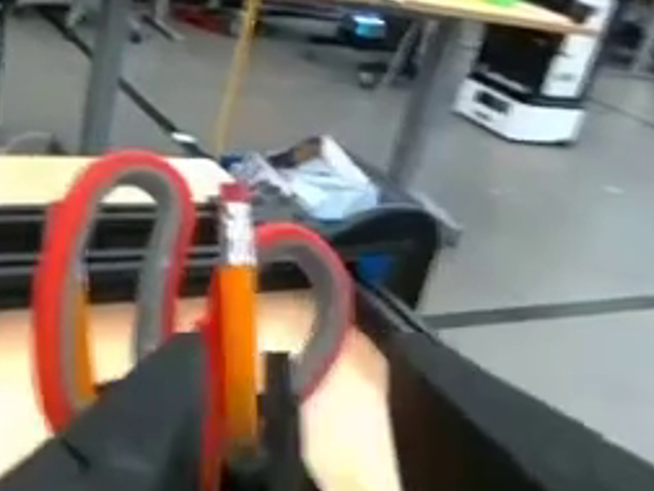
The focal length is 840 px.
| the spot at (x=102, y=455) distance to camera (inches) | 3 |
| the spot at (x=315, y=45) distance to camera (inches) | 189 |
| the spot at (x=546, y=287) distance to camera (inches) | 109 |
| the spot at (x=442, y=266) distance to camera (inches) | 107 |
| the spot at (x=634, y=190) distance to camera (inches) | 156 |
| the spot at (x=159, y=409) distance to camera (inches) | 3 |
